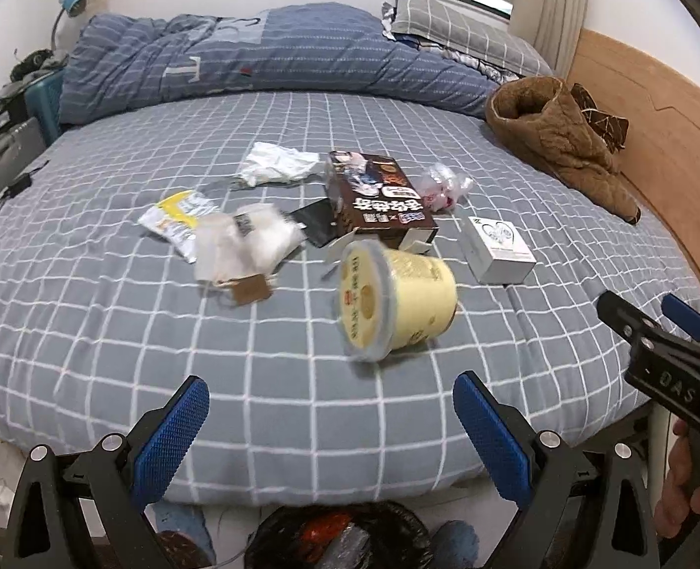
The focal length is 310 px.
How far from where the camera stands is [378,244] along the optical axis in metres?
0.20

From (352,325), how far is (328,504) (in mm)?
149

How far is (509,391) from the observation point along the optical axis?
23.4 cm

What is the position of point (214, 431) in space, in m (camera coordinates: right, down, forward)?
(-0.097, 0.106, 0.187)

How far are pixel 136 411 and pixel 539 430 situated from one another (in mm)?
351

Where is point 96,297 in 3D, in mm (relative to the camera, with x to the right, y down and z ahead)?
(-256, 11, 230)

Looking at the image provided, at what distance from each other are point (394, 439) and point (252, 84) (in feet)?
3.08

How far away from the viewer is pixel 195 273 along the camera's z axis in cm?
24.8

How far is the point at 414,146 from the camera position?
56.0 centimetres

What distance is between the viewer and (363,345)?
0.697ft

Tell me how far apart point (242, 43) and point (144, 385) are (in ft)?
2.96

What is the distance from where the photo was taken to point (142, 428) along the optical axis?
0.07 meters

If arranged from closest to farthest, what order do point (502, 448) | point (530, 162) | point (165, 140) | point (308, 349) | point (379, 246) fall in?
1. point (502, 448)
2. point (379, 246)
3. point (308, 349)
4. point (165, 140)
5. point (530, 162)

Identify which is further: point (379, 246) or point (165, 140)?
point (165, 140)

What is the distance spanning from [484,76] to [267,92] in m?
0.72

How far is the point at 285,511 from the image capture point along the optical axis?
357 mm

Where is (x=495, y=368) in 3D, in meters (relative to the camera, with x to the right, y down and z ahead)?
(0.131, 0.073, 0.242)

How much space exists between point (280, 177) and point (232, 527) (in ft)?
2.33

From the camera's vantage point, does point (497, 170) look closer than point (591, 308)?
No

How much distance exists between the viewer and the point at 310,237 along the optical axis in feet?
1.07

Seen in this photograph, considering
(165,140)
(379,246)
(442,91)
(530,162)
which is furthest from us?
(442,91)

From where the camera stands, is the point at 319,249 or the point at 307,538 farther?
the point at 307,538

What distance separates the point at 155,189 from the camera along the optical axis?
1.200 feet
